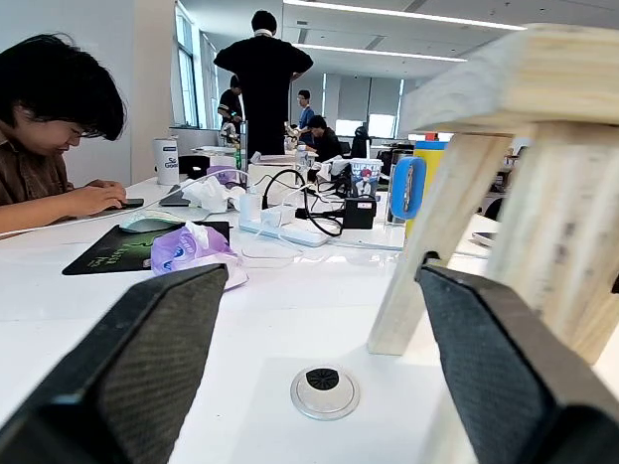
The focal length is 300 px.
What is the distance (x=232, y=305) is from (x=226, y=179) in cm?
79.8

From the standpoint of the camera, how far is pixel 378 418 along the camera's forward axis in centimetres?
22.5

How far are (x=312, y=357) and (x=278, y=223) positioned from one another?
0.386 metres

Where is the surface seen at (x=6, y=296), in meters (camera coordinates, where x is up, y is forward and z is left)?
(-0.083, 0.386, 0.386)

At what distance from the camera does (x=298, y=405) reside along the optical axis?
0.235m

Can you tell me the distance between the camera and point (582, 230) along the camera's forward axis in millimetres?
105

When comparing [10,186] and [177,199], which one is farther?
[177,199]

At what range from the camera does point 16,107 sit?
0.676m

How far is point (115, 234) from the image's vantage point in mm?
633

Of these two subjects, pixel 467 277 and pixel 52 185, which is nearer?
pixel 467 277

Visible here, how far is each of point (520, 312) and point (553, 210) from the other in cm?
7.1

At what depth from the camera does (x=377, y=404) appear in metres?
0.238

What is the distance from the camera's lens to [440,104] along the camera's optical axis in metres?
0.138

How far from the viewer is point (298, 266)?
0.509 meters

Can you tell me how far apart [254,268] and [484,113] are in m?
0.431

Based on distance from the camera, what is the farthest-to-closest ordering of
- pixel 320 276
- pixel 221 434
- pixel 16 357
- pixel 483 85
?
pixel 320 276 → pixel 16 357 → pixel 221 434 → pixel 483 85

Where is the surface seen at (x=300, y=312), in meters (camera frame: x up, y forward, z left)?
(-0.101, 0.369, 0.011)

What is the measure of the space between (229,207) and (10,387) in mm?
647

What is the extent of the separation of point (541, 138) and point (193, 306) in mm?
131

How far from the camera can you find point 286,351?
299 mm

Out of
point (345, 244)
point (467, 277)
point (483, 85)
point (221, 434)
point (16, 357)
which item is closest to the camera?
point (467, 277)

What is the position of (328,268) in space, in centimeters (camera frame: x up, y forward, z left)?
(-6.3, 50.3, -3.2)

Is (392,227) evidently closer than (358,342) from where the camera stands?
No
